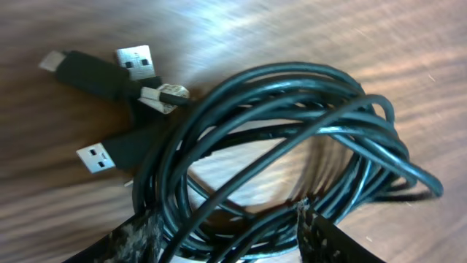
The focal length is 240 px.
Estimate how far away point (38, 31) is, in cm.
8.3
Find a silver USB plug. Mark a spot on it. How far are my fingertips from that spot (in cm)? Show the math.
Where the fingertips would meet: pixel (231, 216), depth: about 9.5 cm
Silver USB plug: pixel (133, 57), depth: about 9.4 cm
Forward = object depth - fingertip depth = 9.4 - 9.5 = -0.1 cm
Right of the fingertips: about -3.9 cm
Down from the fingertips: about -6.3 cm
Total distance = sqrt(forward^2 + right^2 + down^2) = sqrt((-0.1)^2 + (-3.9)^2 + (-6.3)^2) = 7.4 cm
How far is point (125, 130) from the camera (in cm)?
10.1
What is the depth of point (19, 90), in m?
0.086
